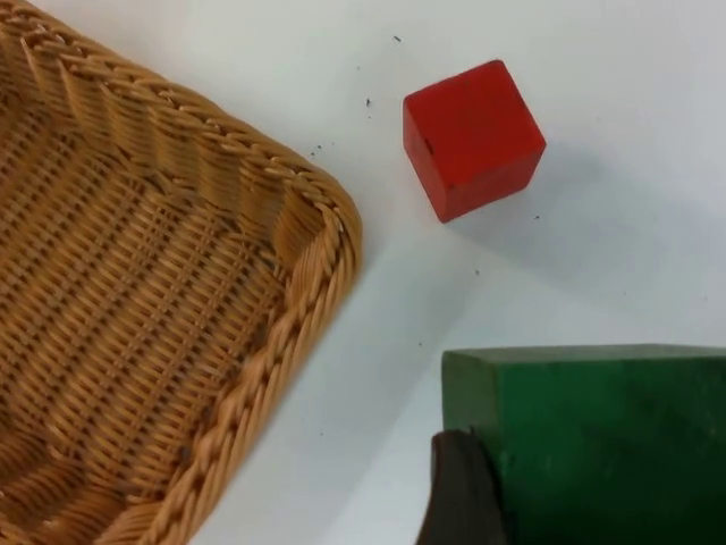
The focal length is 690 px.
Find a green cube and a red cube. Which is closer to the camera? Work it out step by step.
Green cube: pixel (591, 443), depth: about 10.1 cm
Red cube: pixel (473, 140), depth: about 30.7 cm
Compare the depths: 10.1 < 30.7
Answer: green cube
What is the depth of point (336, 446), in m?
0.33
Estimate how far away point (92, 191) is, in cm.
35.8
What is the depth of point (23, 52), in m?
0.34
